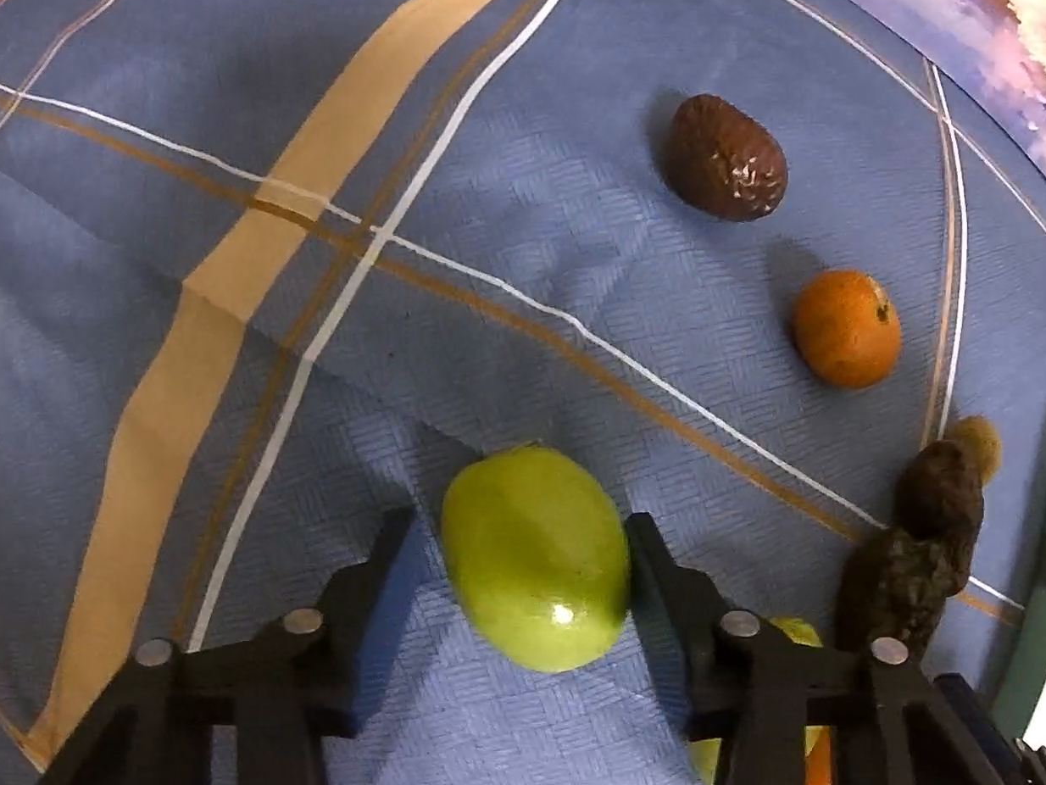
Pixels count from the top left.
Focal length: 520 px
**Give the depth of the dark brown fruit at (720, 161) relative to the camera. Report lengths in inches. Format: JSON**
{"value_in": 5}

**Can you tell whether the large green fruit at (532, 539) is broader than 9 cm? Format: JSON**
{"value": false}

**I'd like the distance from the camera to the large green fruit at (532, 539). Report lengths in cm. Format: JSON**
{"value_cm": 10}

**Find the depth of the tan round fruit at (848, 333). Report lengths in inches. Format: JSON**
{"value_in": 5}

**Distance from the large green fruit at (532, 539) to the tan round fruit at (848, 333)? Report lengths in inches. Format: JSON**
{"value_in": 4}

